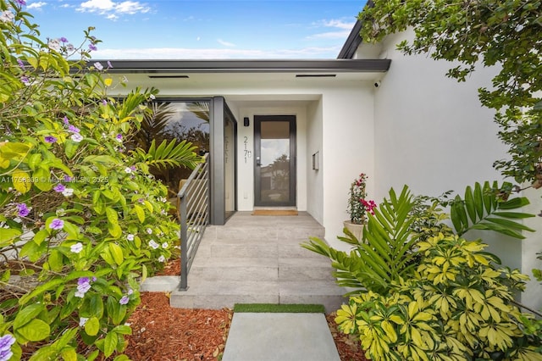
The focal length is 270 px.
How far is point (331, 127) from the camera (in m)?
4.354
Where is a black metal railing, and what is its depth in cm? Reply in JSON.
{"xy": [192, 216], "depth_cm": 342.4}
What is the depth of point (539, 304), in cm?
209.9
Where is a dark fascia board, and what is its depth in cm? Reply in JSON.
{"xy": [249, 67], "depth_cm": 383.9}
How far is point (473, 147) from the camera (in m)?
2.465
